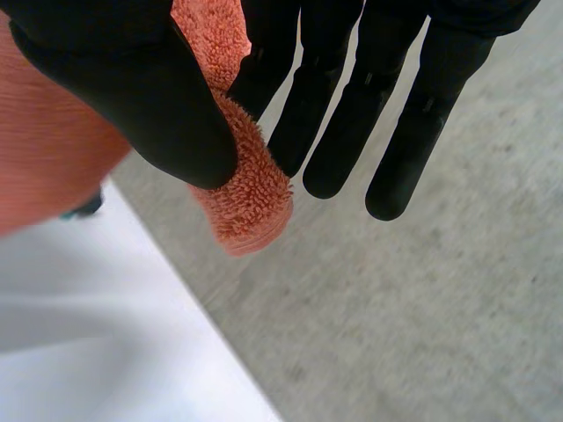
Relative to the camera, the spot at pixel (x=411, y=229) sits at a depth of 0.566 m.
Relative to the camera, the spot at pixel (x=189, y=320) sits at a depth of 0.610 m.
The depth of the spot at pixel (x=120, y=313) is 0.488 m.
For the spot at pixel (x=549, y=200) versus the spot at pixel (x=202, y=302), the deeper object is the spot at pixel (x=202, y=302).
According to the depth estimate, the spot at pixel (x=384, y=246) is 0.577 m from the camera.
